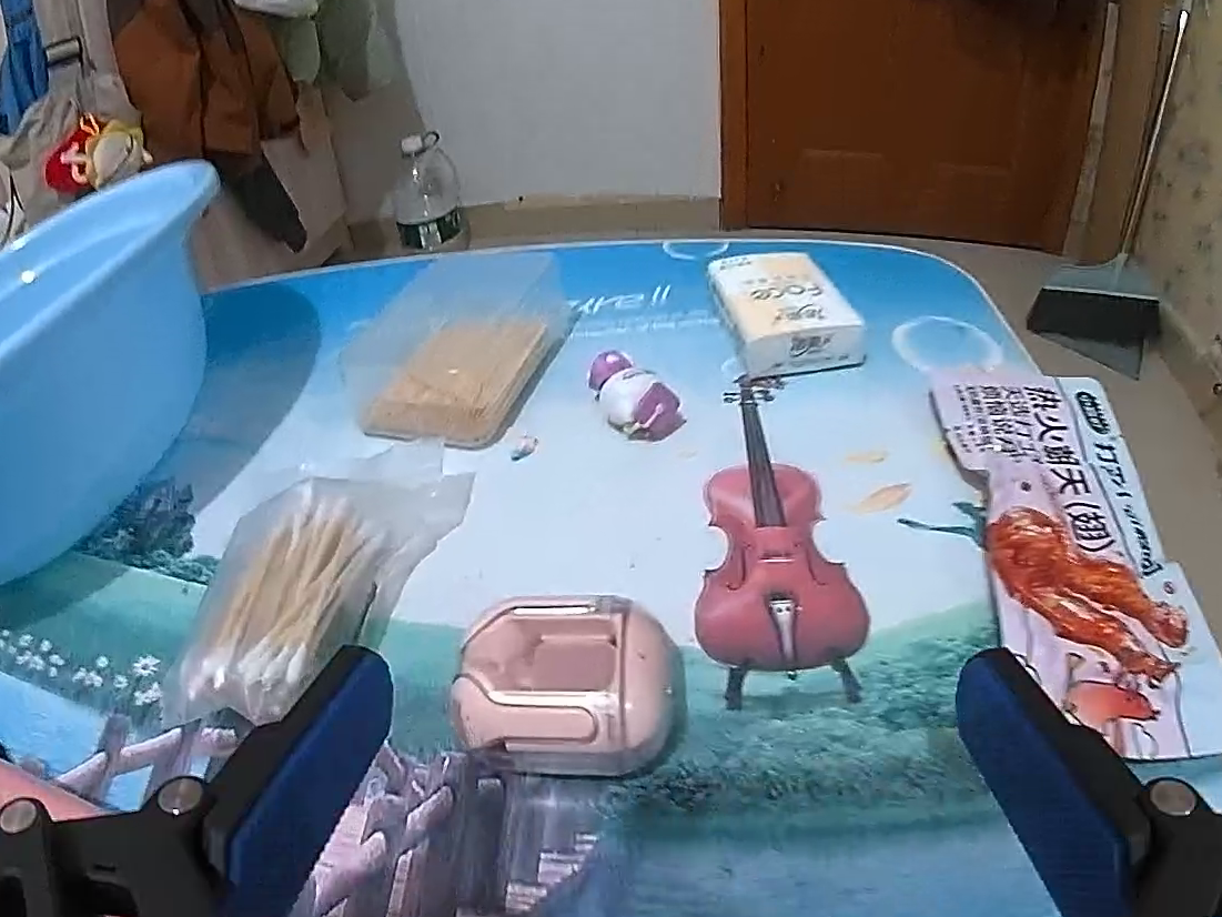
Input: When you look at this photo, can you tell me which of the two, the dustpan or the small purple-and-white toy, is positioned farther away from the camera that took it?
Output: the dustpan
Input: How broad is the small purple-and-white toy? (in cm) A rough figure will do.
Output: 2 cm
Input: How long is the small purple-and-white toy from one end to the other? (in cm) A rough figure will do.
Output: 4 cm
